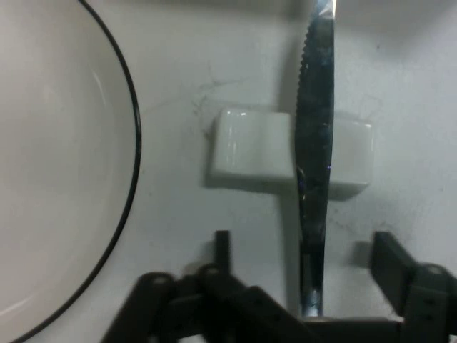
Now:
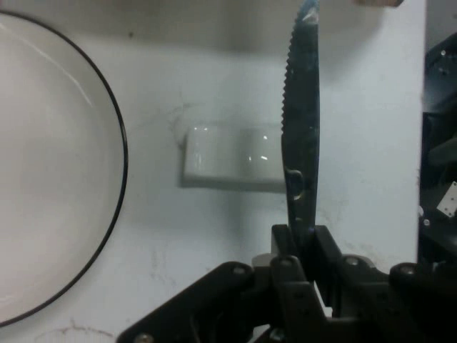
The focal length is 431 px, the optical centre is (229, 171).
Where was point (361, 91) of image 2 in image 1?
[441, 72]
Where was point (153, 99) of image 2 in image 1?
[174, 74]
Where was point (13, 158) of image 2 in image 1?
out of view
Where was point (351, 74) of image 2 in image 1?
[429, 51]
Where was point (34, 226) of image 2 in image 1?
[19, 229]
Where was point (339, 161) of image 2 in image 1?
[411, 161]
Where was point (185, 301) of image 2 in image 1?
on the gripper
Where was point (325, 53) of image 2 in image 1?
[397, 23]
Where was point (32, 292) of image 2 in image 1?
[12, 315]
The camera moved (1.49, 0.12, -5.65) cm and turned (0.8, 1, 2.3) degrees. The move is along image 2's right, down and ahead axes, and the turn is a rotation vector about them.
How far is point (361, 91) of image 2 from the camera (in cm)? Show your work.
In image 1: (441, 72)
Lens distortion: small
With the camera's turn undone = (441, 72) rotated by (-0.8, -1, -2.3) degrees = (427, 71)
Shift in x = 427 - 361 = 66 px
Pixels from centre = 427 - 229 = 198 px
Depth = (focal length · move right - pixels from centre · move ahead) / shift = (431 · 1.49 - 198 · (-5.65)) / 66 = (642.19 - (-1118.7)) / 66 = 1760.89 / 66 = 26.7 cm
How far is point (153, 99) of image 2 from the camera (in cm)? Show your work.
In image 1: (174, 74)
Lens distortion: small
With the camera's turn undone = (174, 74) rotated by (-0.8, -1, -2.3) degrees = (163, 83)
Shift in y = 83 - 99 = -16 px
Pixels from centre = 83 - 171 = -88 px
Depth = (focal length · move down - pixels from centre · move ahead) / shift = (431 · 0.12 - (-88) · (-5.65)) / (-16) = (51.72 - 497.2) / (-16) = -445.48 / (-16) = 27.8 cm
